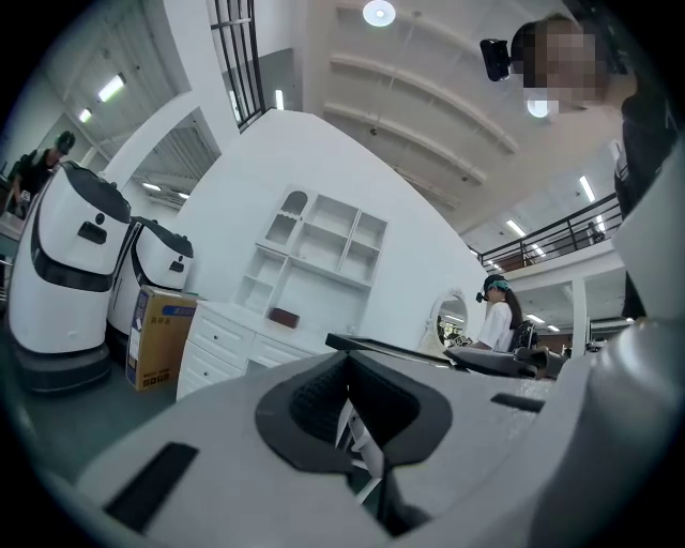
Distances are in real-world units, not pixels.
### Kindly provide the distance between the point at column 221, row 352 and the point at column 353, row 322.
1.08 metres.

### Need depth of the point at column 374, row 183 from the camera.
1.89 metres.

### For this image, is the point at column 244, row 383 less than 0.15 metres away from the camera? Answer yes or no.
Yes.

### Which has the larger distance to the camera, the point at column 477, row 189 or the point at column 286, row 309?
The point at column 477, row 189.

### Compare the depth of the point at column 221, row 352 and the point at column 353, row 322. Which is farther?
The point at column 353, row 322.

